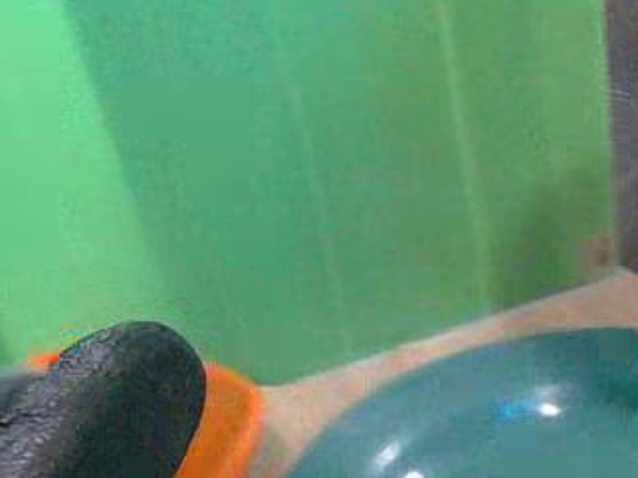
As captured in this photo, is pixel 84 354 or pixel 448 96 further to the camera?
pixel 448 96

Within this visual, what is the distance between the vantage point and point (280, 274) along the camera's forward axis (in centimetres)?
39.4

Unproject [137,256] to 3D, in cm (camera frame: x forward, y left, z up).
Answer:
(38.0, 8.4, -0.9)

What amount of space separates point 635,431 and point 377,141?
17.6cm

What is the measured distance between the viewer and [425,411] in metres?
0.318

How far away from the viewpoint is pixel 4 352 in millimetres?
383

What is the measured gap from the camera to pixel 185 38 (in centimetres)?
35.6

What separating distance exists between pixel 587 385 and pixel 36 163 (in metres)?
0.252

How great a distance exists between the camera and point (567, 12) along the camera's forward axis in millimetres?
385

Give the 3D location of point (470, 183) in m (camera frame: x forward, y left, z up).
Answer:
(0.401, -0.076, 0.027)

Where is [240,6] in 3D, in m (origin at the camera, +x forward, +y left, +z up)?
(0.356, 0.033, 0.099)

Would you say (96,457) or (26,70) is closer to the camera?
(96,457)

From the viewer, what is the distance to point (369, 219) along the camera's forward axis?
0.395 m

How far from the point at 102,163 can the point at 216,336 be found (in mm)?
98

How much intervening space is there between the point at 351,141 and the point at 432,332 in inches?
4.42

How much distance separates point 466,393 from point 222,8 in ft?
0.634

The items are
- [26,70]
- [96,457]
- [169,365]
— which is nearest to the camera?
[96,457]

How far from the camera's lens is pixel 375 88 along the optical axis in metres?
0.377

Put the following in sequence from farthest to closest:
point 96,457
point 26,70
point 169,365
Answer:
point 26,70 > point 169,365 > point 96,457

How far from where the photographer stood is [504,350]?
0.332 meters

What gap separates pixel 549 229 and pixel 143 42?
0.724 ft

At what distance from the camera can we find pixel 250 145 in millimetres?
374

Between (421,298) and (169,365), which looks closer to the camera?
(169,365)
